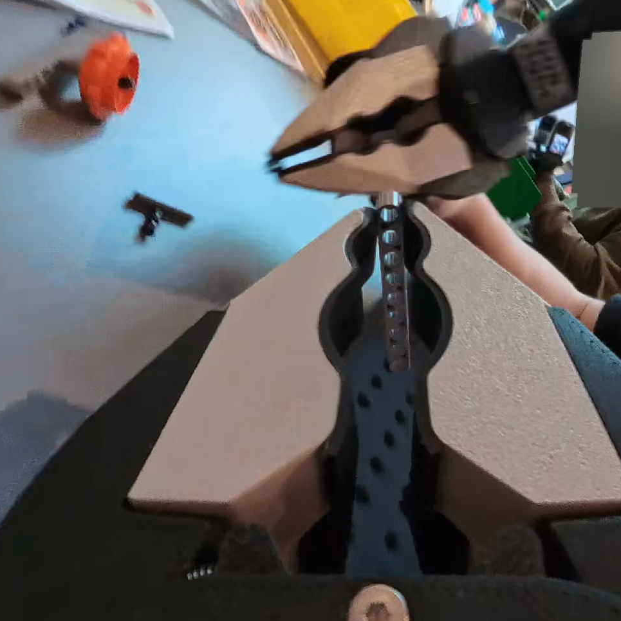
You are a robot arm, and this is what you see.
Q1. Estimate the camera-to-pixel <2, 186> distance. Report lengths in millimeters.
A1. around 204 mm

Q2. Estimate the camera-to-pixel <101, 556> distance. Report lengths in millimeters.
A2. around 67 mm

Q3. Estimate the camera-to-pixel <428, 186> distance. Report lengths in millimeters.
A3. around 226 mm

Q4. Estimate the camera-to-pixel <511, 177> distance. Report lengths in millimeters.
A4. around 861 mm

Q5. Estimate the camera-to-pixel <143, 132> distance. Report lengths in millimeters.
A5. around 279 mm

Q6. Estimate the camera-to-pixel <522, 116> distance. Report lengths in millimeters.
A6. around 262 mm

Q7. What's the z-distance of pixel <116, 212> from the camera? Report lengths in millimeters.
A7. around 238 mm

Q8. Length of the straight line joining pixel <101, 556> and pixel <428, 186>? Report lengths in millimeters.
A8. around 196 mm

